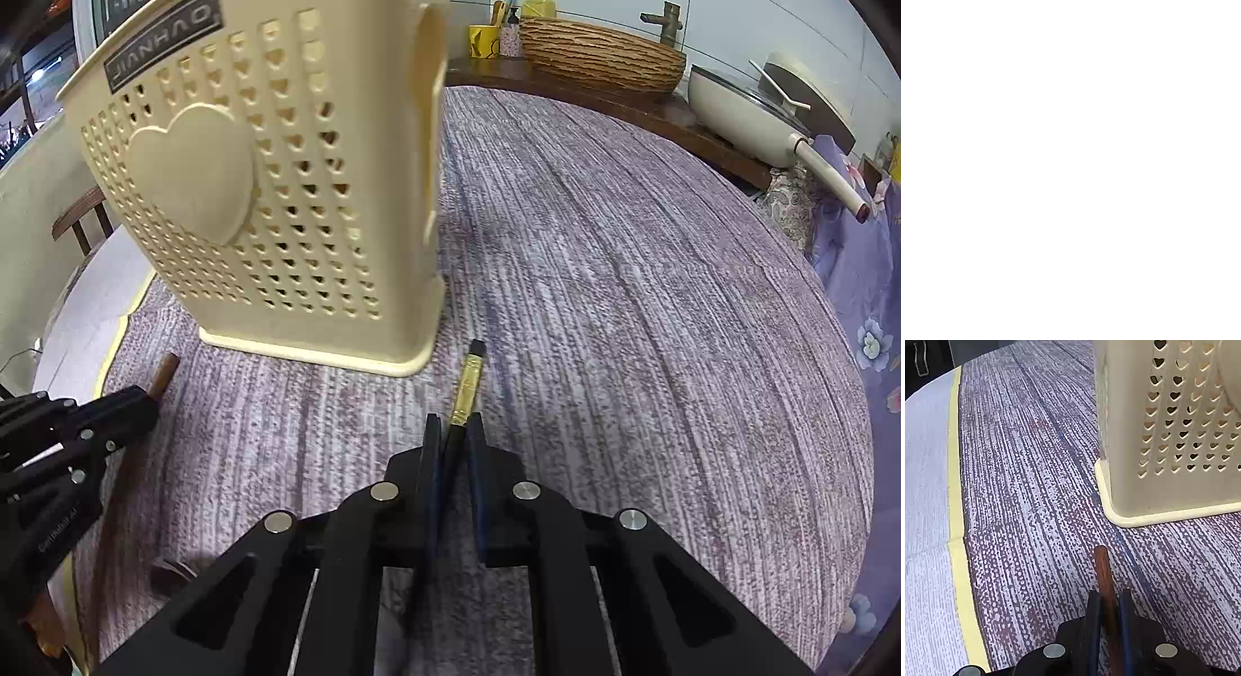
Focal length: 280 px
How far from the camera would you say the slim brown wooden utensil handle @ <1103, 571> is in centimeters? 13.4
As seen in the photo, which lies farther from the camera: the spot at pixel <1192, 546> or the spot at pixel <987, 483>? spot at pixel <987, 483>
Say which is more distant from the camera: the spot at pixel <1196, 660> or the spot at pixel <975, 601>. spot at pixel <975, 601>
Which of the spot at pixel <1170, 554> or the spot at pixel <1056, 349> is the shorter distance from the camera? spot at pixel <1170, 554>
